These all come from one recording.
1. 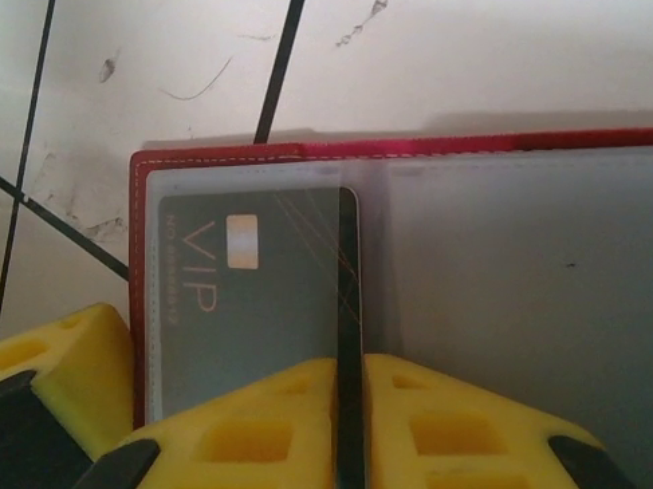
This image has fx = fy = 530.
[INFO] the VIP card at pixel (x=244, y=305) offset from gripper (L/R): left: 0.8 inches
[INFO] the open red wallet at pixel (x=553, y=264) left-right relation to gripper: right
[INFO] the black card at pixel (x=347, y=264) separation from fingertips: 0.8 inches
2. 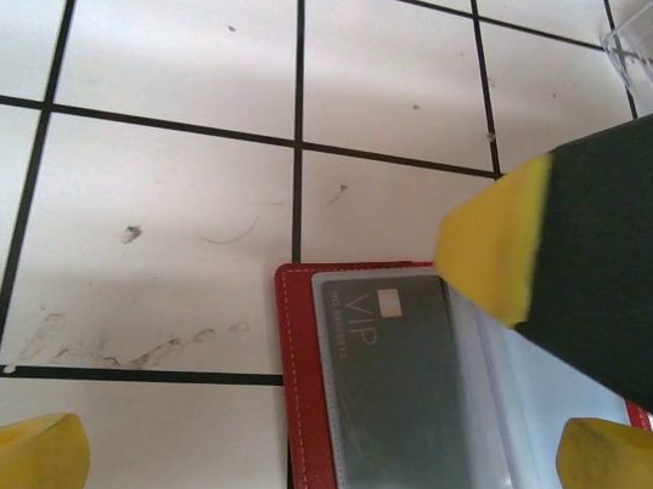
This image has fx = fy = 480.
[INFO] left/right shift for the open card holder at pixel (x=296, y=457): left: 0.3 inches
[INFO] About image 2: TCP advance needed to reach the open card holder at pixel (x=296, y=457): 1.9 inches
